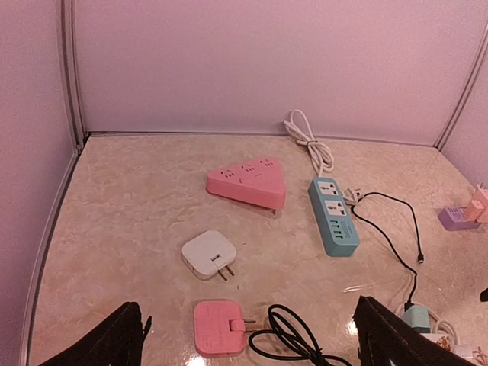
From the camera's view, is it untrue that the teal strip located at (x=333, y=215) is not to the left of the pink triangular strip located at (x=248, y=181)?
No.
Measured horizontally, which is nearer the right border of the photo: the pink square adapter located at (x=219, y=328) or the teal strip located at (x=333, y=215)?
The teal strip.
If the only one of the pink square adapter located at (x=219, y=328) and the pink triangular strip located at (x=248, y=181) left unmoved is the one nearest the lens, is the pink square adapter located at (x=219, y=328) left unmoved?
Yes.
